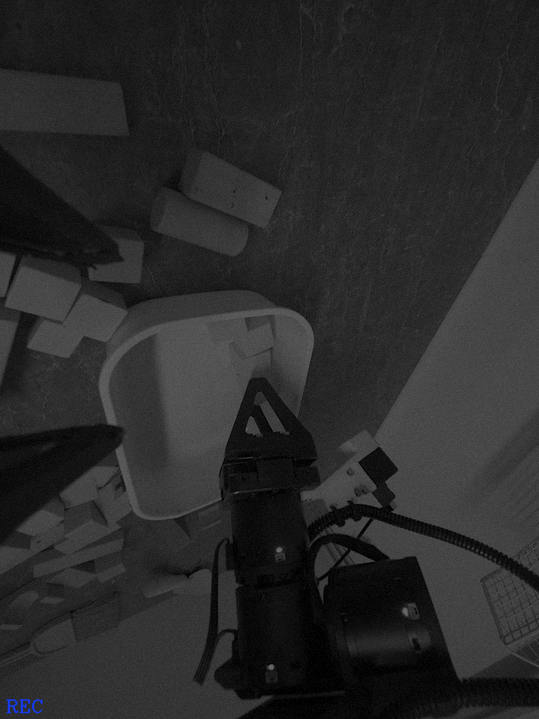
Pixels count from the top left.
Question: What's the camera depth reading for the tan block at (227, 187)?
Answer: 19.5 centimeters

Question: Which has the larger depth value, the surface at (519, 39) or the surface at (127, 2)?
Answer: the surface at (519, 39)

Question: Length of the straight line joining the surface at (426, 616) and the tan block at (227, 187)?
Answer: 28.4 centimeters

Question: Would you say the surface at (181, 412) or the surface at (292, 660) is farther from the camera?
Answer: the surface at (181, 412)

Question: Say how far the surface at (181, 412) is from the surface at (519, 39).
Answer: 47.6 centimeters

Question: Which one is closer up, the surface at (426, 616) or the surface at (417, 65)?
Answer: the surface at (426, 616)

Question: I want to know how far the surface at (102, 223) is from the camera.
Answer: 20.2 centimeters

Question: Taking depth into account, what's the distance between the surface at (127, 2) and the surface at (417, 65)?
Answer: 20.7 centimeters

